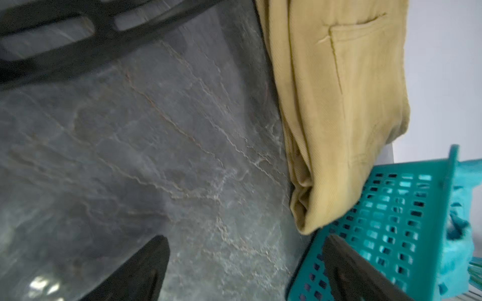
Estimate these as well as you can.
Q1. Give me the fingertip distance to the teal basket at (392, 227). Tell me briefly.
A1. 16.3 cm, roughly.

